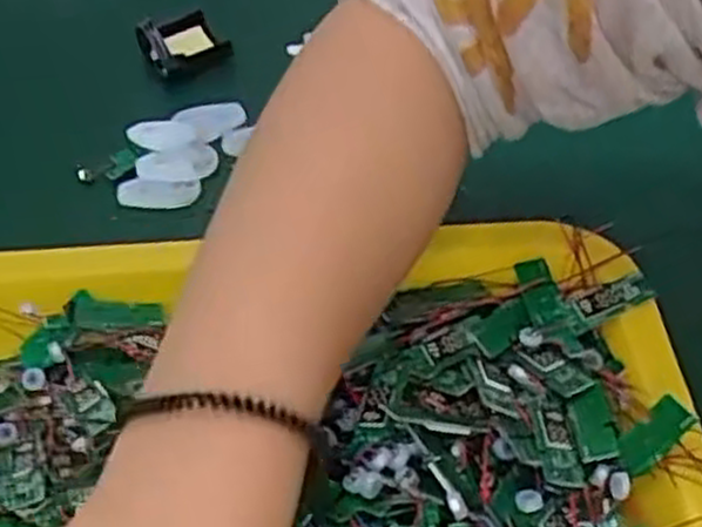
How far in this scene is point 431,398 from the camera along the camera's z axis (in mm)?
309

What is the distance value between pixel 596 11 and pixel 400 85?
0.202 ft

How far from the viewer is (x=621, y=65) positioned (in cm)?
26.0

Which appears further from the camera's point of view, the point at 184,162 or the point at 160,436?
the point at 184,162

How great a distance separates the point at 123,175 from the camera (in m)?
0.417

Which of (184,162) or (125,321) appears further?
(184,162)

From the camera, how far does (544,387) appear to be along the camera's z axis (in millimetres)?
317

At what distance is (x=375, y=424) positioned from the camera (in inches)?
11.28

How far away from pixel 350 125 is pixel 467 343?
0.319 ft

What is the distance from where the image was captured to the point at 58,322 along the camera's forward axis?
0.332 m

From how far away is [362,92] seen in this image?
274mm

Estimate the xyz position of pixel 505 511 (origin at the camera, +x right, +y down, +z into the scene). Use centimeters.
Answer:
(4.8, 7.6, 28.3)

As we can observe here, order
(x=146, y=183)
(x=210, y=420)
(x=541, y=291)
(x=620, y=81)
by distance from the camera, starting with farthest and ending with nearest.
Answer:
1. (x=146, y=183)
2. (x=541, y=291)
3. (x=620, y=81)
4. (x=210, y=420)

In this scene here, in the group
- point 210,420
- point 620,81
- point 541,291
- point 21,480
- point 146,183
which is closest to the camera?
point 210,420

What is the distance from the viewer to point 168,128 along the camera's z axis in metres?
0.424

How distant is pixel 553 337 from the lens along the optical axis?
1.059ft

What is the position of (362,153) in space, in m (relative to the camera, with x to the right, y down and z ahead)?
(0.003, -0.032, 0.270)

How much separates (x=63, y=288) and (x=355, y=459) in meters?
0.136

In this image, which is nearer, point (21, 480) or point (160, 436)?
point (160, 436)

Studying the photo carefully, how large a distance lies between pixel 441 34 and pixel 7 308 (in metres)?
0.188

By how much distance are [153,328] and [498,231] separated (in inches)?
5.33

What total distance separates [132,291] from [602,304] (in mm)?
173

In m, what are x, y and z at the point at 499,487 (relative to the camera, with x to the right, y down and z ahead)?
(0.047, 0.071, 0.290)
